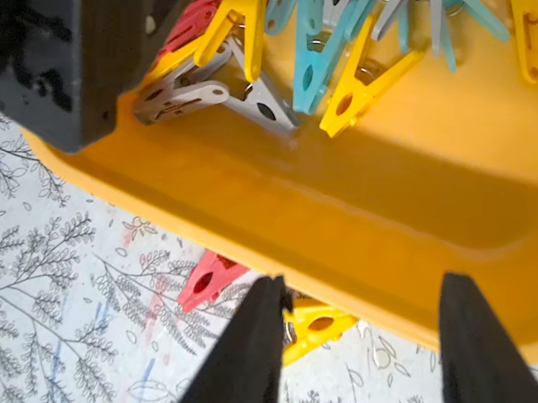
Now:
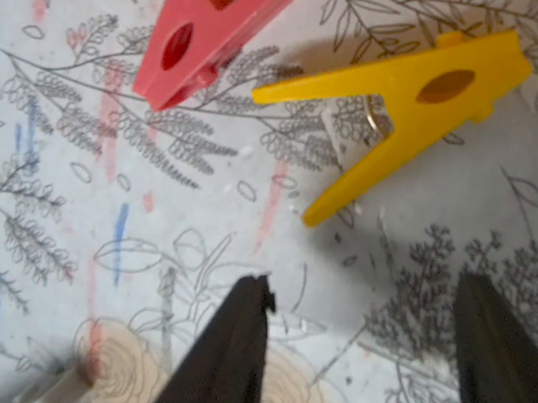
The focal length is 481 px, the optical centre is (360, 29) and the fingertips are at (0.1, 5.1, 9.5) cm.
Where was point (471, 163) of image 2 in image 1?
[332, 361]
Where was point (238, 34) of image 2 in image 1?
[233, 281]
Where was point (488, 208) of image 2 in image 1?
[338, 385]
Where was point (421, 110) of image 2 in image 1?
[311, 333]
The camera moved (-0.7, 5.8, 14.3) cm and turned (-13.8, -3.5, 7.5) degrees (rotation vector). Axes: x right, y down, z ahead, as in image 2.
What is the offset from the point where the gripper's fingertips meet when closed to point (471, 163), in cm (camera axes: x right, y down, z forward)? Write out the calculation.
Match in image 1: (332, 361)
Lens distortion: small
Without the rotation = (332, 361) rotated by (13.8, 3.5, -7.5) degrees = (394, 211)
Shift in x = 394 - 471 = -77 px
Pixels from centre = 394 - 360 = 34 px
Depth = (focal length * move right - pixels from centre * move ahead) / shift = (481 * (-0.7) - 34 * 14.3) / (-77) = (-336.7 - 486.2) / (-77) = -822.9 / (-77) = 10.7 cm
Right of the camera ~ 2.5 cm
Down from the camera ~ 2.8 cm
Offset = (right, down, depth) - fingertips = (2.5, 2.8, 10.7) - (0.1, 5.1, 9.5) = (2.4, -2.3, 1.2) cm
Between the fingers? no
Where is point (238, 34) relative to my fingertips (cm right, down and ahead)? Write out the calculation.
Match in image 1: (233, 281)
Lens distortion: small, but non-square pixels can throw off triangulation
Estimated depth ~ 10.3 cm
Right of the camera = (x - centre x) * depth / focal length = (238 - 360) * 10.3 / 481 = -2.6 cm
Down from the camera = (y - centre y) * depth / focal length = (34 - 29) * 10.3 / 481 = 0.1 cm
Offset = (right, down, depth) - fingertips = (-2.6, 0.1, 10.3) - (0.1, 5.1, 9.5) = (-2.7, -5.0, 0.8) cm
Between the fingers? no
